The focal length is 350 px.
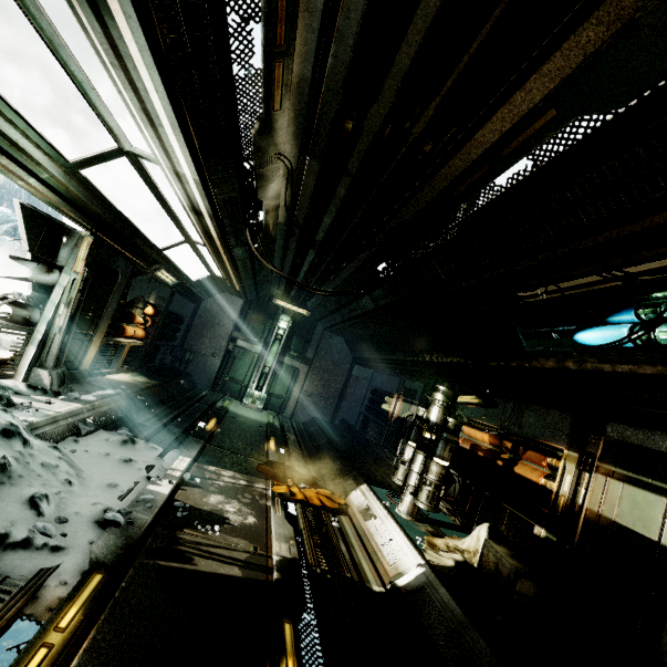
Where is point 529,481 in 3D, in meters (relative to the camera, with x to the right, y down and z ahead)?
(3.27, 2.49, 6.03)

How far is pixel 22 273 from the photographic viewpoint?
53.9ft

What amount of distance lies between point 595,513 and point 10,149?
8.09 m

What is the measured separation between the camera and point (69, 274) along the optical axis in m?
5.70

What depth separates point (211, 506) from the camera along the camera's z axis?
5.05 meters

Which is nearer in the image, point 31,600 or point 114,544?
point 31,600

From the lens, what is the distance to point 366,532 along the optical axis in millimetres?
5896

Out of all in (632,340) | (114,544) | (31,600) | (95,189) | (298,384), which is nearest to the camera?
(31,600)

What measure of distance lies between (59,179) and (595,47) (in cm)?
537

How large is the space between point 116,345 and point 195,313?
6.03 metres

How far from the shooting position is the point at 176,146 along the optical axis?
3771mm

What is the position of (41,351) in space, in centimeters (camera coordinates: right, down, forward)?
(-485, 30, 577)

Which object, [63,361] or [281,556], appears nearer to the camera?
[281,556]

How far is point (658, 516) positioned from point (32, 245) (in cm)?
926

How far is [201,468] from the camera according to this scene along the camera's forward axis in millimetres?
6257

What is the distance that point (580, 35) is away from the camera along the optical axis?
2108 mm

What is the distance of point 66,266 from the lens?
571cm

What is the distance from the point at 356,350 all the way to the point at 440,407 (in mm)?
7871

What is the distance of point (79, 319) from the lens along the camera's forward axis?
6378mm

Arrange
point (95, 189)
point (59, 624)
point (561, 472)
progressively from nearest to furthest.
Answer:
1. point (59, 624)
2. point (95, 189)
3. point (561, 472)

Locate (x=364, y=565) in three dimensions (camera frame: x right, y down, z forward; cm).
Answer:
(43, 326, 501)

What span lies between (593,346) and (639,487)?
1.83 meters

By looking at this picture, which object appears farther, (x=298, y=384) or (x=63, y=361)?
(x=298, y=384)
